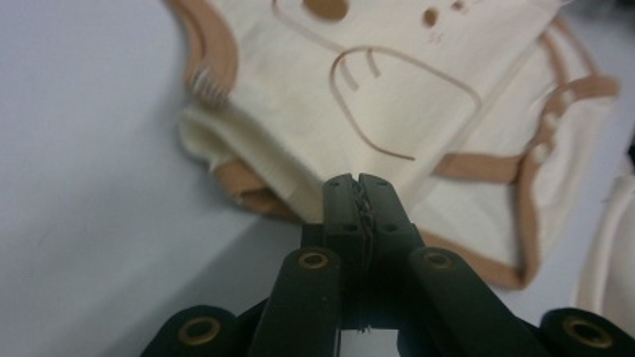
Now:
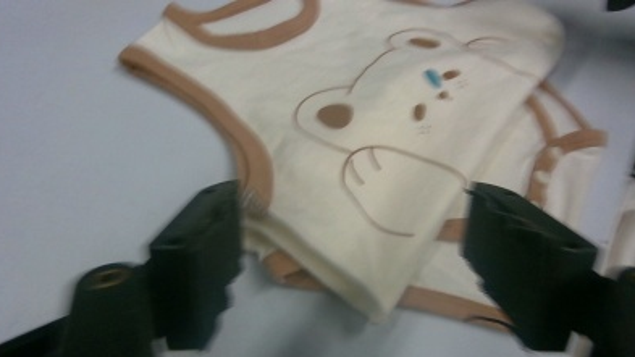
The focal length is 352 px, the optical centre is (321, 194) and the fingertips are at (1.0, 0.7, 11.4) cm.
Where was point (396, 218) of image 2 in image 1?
[394, 137]
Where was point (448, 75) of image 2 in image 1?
out of view
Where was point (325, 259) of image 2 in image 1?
[299, 174]
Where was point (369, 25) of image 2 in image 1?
out of view
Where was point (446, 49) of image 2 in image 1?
out of view
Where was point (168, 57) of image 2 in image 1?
out of view
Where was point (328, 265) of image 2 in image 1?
[303, 183]
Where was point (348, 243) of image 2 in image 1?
[330, 156]
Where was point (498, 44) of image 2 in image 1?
out of view
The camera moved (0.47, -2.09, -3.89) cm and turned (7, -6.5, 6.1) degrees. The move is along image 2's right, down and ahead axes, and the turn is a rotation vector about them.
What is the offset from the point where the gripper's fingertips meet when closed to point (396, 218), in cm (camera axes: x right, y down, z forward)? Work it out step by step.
Match in image 1: (394, 137)
Lens distortion: small
Without the rotation = (394, 137) rotated by (-7, 6.5, -6.1) degrees = (431, 170)
Shift in y = 170 − 218 = -48 px
Pixels from centre = 170 − 194 = -24 px
Depth = (focal length × move down − pixels from centre × move ahead) / shift = (352 × (-2.09) − (-24) × (-3.89)) / (-48) = (-735.68 − 93.36) / (-48) = -829.04 / (-48) = 17.3 cm
Right of the camera = (x − centre x) × depth / focal length = (396 − 321) × 17.3 / 352 = 3.7 cm
Down from the camera = (y − centre y) × depth / focal length = (218 − 194) × 17.3 / 352 = 1.2 cm
From the fingertips = (right, down, depth) − fingertips = (3.7, 1.2, 17.3) − (1.0, 0.7, 11.4) = (2.7, 0.5, 5.9) cm
If I closed now, would that point be between the fingertips? no
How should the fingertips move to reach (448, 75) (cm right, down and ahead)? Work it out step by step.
Match in image 1: out of view, so can't triangulate
Depth by eye ≈ 22.8 cm
Right of the camera = (x − centre x) × depth / focal length = (448 − 321) × 22.8 / 352 = 8.2 cm
Down from the camera = (y − centre y) × depth / focal length = (75 − 194) × 22.8 / 352 = -7.7 cm
From the fingertips = (right, down, depth) − fingertips = (8.2, -7.7, 22.8) − (1.0, 0.7, 11.4) = (7.2, -8.4, 11.4) cm
If I closed now, would that point be between the fingertips? no
